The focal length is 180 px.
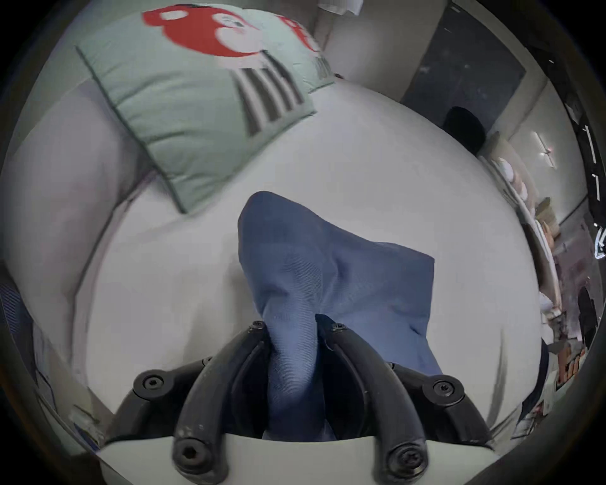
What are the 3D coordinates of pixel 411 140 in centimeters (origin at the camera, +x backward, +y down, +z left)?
(-45.1, -32.6, -34.8)

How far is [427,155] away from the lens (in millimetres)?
429

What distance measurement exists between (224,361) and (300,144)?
0.339 metres

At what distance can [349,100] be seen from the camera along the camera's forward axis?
52.2 centimetres

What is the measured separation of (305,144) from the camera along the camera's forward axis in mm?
308

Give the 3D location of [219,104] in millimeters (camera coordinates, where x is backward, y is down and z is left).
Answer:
(-169, -176, 107)

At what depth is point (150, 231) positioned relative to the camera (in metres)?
0.178

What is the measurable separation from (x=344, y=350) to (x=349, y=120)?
52.6 cm

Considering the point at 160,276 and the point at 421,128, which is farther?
the point at 421,128

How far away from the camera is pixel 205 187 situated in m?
0.201

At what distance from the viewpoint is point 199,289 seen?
0.533 ft

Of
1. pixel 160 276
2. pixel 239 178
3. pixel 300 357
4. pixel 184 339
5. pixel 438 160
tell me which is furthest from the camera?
pixel 438 160

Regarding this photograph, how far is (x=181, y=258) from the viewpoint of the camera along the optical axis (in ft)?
0.565

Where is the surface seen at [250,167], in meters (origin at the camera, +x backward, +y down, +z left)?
(-0.254, -0.115, 0.081)

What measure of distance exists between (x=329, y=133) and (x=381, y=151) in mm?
127

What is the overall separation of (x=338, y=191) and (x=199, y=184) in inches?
7.69

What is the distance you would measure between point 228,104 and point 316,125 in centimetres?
23.9

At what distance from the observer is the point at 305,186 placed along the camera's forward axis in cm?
25.5

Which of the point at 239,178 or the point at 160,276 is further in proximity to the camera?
the point at 239,178

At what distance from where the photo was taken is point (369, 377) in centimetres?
5.3

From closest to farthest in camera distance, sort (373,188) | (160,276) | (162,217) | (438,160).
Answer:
(160,276) < (162,217) < (373,188) < (438,160)

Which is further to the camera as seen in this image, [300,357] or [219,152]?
[219,152]

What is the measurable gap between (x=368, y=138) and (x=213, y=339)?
0.486 metres
